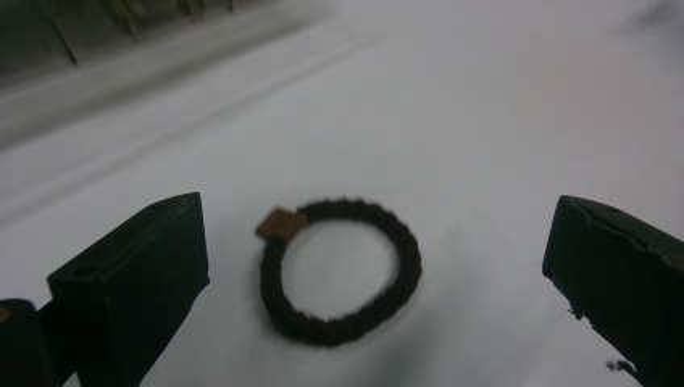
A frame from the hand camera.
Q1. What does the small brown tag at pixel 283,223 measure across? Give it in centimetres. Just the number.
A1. 1.6

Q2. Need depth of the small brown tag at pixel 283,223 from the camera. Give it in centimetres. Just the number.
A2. 14.8

